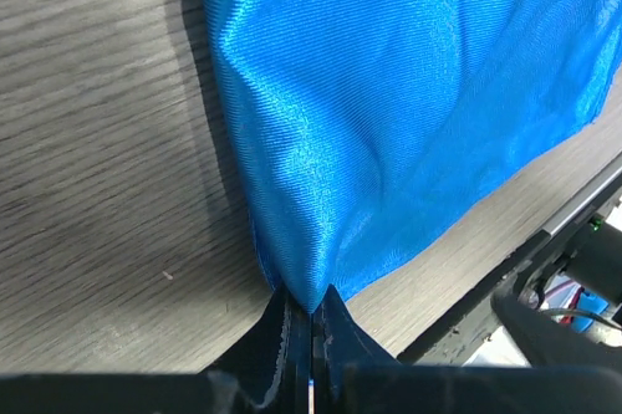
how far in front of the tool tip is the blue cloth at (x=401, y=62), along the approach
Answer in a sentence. The forward distance from the fingertips along the tool axis to the blue cloth at (x=401, y=62) is 3.4 cm.
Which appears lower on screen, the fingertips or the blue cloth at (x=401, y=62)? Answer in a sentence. In the picture, the fingertips appear lower than the blue cloth at (x=401, y=62).
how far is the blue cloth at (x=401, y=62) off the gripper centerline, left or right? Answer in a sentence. The horizontal offset in the image from the tool tip to the blue cloth at (x=401, y=62) is 2.5 cm right.
